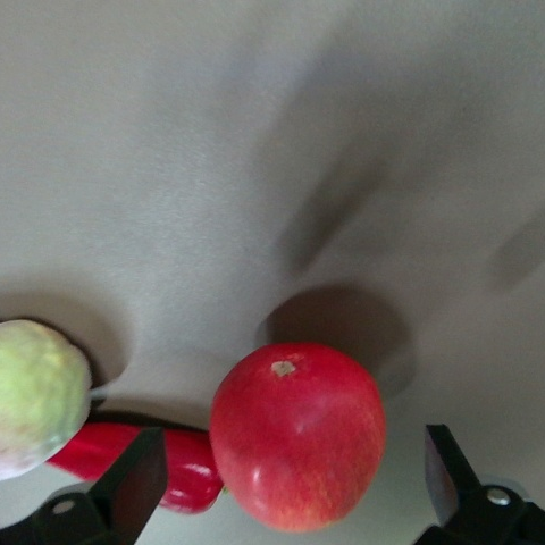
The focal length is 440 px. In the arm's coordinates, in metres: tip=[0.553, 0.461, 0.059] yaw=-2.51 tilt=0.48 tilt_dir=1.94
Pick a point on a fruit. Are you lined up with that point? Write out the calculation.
Fruit: pixel (298, 434)
Going straight down, the gripper lands at: (296, 434)
Offset right in the image ≈ 0.001 m
Offset up in the image ≈ 0.007 m
Image right, in the arm's axes = (cos(yaw), sin(yaw)) = (cos(-2.51), sin(-2.51)) = (-0.807, -0.590)
Image up, in the arm's axes = (-sin(yaw), cos(yaw)) = (0.590, -0.807)
Move = offset right × image right + offset up × image up = 0.001 × (-0.807, -0.590) + 0.007 × (0.590, -0.807) = (0.003, -0.006) m
Target = tip + move = (0.553, 0.461) + (0.003, -0.006) = (0.556, 0.455) m
Distance to move = √(0.003² + (-0.006)²) = 0.007 m
Lined up (within 0.02 m)? 0.007 < 0.02, so yes
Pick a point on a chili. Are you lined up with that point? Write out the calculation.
Chili: pixel (176, 460)
Going straight down, the gripper lands at: (296, 434)
Offset right in the image ≈ -0.074 m
Offset up in the image ≈ -0.072 m
Image right, in the arm's axes = (cos(yaw), sin(yaw)) = (cos(-2.51), sin(-2.51)) = (-0.807, -0.590)
Image up, in the arm's axes = (-sin(yaw), cos(yaw)) = (0.590, -0.807)
Move = offset right × image right + offset up × image up = -0.074 × (-0.807, -0.590) + (-0.072) × (0.590, -0.807) = (0.017, 0.102) m
Target = tip + move = (0.553, 0.461) + (0.017, 0.102) = (0.570, 0.563) m
Distance to move = √(0.017² + 0.102²) = 0.103 m
Lined up (within 0.02 m)? 0.103 ≥ 0.02, so no
